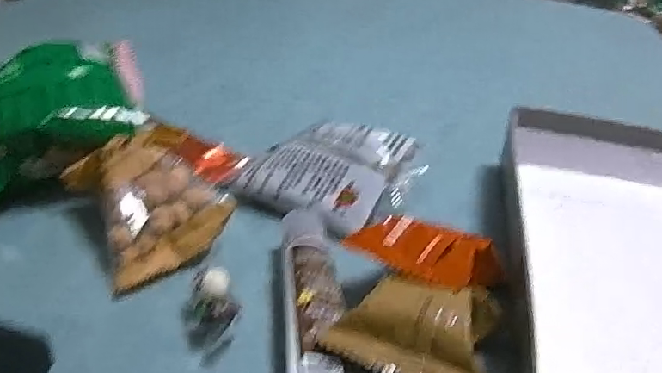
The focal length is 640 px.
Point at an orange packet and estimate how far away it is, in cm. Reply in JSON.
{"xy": [431, 253], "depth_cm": 24.5}
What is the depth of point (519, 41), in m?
0.570
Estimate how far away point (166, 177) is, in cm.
29.4
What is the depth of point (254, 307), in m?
0.274
